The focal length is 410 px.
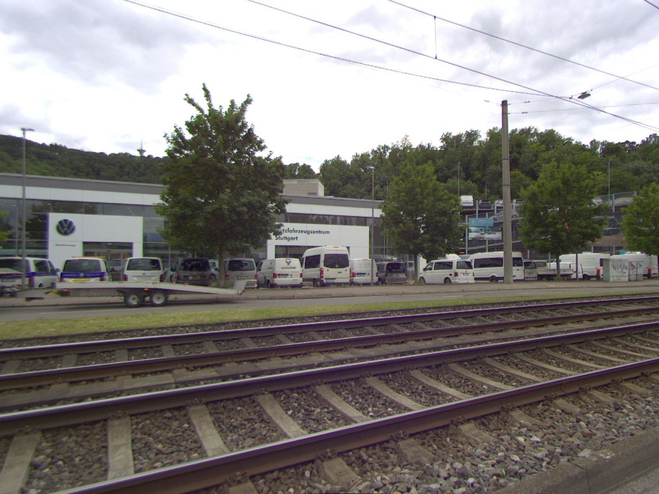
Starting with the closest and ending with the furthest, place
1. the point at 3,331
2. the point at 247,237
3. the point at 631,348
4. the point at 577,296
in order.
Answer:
the point at 631,348, the point at 3,331, the point at 577,296, the point at 247,237

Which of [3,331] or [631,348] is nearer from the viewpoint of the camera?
[631,348]

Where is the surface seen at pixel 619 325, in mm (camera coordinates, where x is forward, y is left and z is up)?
(7525, -5582, -1459)

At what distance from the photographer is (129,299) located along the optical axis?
1319cm

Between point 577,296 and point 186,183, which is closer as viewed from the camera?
point 577,296

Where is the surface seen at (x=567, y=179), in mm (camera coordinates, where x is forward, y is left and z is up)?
(27736, -16751, 4595)

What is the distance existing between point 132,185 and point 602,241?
5106 cm

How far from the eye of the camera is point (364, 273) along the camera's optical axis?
83.3 ft

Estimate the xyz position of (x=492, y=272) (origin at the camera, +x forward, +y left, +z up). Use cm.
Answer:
(2969, -1218, -184)

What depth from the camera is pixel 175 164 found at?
1832 centimetres

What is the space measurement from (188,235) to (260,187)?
4174 millimetres

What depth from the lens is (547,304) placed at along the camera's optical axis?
1139 cm

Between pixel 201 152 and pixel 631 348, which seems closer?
pixel 631 348

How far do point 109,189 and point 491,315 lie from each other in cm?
2836

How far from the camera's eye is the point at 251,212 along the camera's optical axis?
19070mm

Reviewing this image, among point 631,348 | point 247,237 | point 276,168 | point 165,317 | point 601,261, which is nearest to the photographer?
point 631,348

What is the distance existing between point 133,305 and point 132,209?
24090 millimetres

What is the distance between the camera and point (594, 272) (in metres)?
32.8

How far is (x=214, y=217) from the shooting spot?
18470mm

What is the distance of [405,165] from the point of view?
24202 millimetres

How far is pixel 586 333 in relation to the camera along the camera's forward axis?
703 centimetres

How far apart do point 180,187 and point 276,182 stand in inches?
180

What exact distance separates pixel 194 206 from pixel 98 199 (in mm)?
14427
